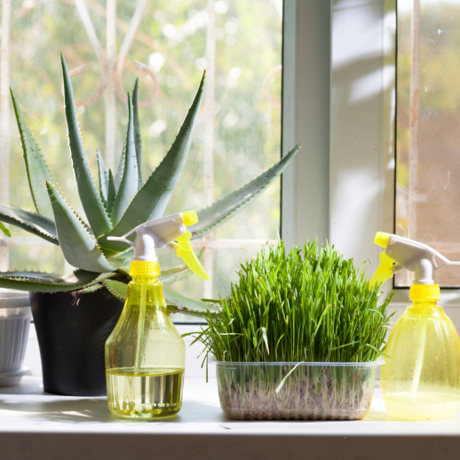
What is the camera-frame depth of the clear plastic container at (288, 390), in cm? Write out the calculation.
Opposite edges: (218, 391), (373, 390)
Physical span across the view ≈ 17.0 cm
Span in pixels = √((373 - 218)² + (391 - 390)²) = 155 px
Focal length ≈ 1480 px
Depth = focal length · physical span / span in pixels = 1480 · 17.0 / 155 = 162.3 cm
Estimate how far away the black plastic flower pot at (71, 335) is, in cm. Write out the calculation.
Opposite edges: (77, 293), (77, 395)
Physical span across the view ≈ 12.0 cm
Span in pixels = 395 - 293 = 102 px
Depth = focal length · physical span / span in pixels = 1480 · 12.0 / 102 = 174.1 cm
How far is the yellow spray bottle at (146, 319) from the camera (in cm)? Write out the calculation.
Opposite edges: (158, 218), (153, 417)
Physical span across the view ≈ 22.1 cm
Span in pixels = √((158 - 153)² + (417 - 218)²) = 199 px
Depth = focal length · physical span / span in pixels = 1480 · 22.1 / 199 = 164.4 cm
